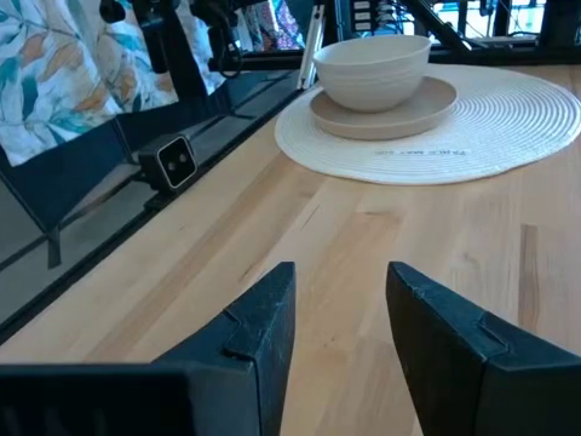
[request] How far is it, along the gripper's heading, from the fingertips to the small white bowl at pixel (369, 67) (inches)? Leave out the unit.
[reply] 14.4
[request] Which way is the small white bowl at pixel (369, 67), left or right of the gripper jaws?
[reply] right
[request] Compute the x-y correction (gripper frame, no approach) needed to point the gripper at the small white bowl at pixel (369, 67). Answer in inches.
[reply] 2.0 right; 2.3 up
